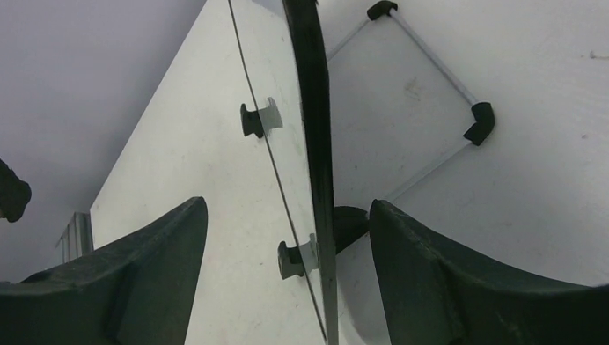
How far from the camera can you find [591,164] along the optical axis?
17.9 centimetres

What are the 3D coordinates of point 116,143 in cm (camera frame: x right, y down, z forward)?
(-35.4, -5.4, 70.7)

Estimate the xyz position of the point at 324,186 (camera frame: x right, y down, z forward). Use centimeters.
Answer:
(0.5, 0.3, 9.7)

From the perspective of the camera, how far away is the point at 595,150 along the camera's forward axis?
0.180m

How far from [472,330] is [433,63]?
0.227 metres

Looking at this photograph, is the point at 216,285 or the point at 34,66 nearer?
the point at 216,285

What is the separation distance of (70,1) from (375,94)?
1.777 ft

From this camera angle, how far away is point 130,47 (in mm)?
639

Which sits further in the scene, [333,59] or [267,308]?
[333,59]

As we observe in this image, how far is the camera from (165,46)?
66.5cm

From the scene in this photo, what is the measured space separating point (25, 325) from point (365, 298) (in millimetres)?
213

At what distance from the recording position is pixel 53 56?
0.593 metres

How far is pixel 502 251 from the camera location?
0.194m

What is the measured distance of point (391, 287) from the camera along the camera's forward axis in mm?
120

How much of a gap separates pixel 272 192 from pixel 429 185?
5.80 inches

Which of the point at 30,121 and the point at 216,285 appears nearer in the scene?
the point at 216,285

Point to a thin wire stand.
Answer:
(441,66)

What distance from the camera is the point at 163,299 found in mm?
100
